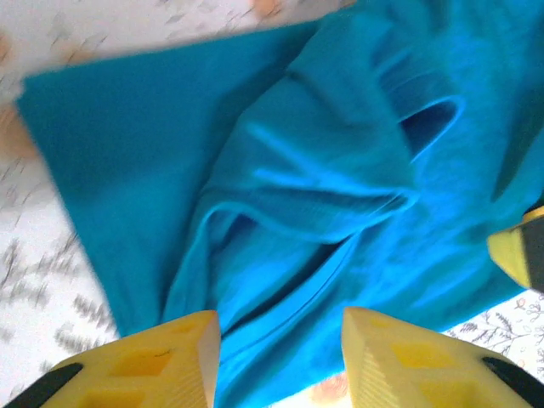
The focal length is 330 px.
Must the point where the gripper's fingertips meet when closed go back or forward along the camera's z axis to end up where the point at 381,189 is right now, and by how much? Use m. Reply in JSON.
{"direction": "forward", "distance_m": 0.044}

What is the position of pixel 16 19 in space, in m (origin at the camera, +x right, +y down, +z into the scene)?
(-0.120, -0.085, 0.152)

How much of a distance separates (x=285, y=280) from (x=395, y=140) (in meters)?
0.089

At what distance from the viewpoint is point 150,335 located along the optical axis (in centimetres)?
7.6

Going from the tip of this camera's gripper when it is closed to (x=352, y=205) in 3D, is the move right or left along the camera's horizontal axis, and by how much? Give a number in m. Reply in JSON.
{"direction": "right", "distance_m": 0.035}

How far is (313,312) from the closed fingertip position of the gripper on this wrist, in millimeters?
97

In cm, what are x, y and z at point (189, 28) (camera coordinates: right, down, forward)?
(-4.6, -9.3, 17.4)

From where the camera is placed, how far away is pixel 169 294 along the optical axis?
0.555 ft

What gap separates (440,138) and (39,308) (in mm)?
239

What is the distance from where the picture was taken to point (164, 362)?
0.226 feet

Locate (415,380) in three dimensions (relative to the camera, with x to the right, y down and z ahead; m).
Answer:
(0.025, 0.031, 0.057)

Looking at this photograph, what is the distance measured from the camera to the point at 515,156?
0.219 metres

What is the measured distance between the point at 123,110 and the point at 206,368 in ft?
0.447

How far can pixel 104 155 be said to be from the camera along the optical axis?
0.165 metres

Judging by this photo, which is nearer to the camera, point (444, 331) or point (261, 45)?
point (261, 45)

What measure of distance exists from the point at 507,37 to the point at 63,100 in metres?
0.262

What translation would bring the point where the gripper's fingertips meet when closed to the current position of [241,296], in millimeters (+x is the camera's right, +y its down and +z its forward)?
(-19, 13, 77)

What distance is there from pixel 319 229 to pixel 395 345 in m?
0.098

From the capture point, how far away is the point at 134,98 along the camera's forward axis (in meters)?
0.167

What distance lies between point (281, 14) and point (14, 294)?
8.06 inches

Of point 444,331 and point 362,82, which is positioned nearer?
point 362,82

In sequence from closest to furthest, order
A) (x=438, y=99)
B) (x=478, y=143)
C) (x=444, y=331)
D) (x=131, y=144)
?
(x=438, y=99), (x=131, y=144), (x=478, y=143), (x=444, y=331)

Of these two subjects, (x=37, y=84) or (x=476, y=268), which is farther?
(x=476, y=268)

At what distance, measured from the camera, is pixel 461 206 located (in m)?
0.212

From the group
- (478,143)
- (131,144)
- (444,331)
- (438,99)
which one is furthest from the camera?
(444,331)

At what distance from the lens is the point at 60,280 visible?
0.167 meters

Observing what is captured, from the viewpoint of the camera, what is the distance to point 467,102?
0.199 m
